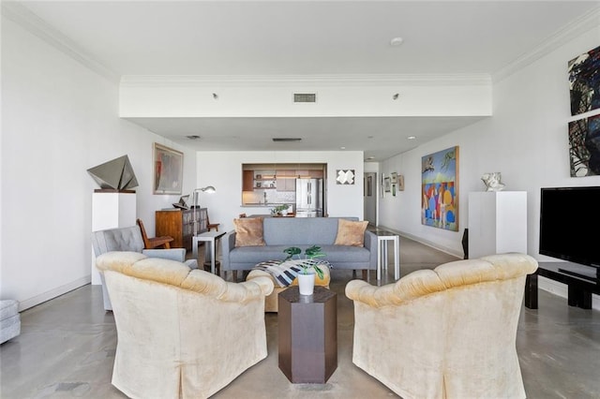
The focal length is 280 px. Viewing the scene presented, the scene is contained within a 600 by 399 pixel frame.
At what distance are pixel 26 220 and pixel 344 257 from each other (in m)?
3.66

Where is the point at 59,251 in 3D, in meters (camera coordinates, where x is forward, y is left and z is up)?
(3.41, 2.91, -0.63)

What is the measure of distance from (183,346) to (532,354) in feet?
8.20

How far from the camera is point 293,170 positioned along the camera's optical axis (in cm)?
845

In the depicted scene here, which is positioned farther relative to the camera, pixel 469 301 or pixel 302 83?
pixel 302 83

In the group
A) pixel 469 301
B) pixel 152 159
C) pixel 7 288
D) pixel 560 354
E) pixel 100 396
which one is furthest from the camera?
pixel 152 159

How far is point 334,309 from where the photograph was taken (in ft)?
6.17

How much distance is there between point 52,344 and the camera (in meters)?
2.31

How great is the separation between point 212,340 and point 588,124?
4084 millimetres

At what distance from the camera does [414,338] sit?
5.03ft

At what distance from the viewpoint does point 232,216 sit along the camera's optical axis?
8125 millimetres

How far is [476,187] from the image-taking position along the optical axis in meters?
4.98

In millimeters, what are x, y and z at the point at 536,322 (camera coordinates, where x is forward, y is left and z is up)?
(2686, -2250, -1172)

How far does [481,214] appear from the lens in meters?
3.96

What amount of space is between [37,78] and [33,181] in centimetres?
114

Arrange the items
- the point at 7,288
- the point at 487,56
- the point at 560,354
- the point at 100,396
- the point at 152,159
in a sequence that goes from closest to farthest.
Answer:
1. the point at 100,396
2. the point at 560,354
3. the point at 7,288
4. the point at 487,56
5. the point at 152,159

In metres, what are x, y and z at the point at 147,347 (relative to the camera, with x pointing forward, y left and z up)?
(1.56, 0.84, -0.82)

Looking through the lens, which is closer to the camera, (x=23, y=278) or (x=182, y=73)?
(x=23, y=278)

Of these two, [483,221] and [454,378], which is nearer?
[454,378]

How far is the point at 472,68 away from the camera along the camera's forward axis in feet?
13.7

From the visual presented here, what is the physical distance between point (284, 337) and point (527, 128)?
4182mm

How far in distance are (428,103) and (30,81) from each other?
204 inches

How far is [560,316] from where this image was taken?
2824mm
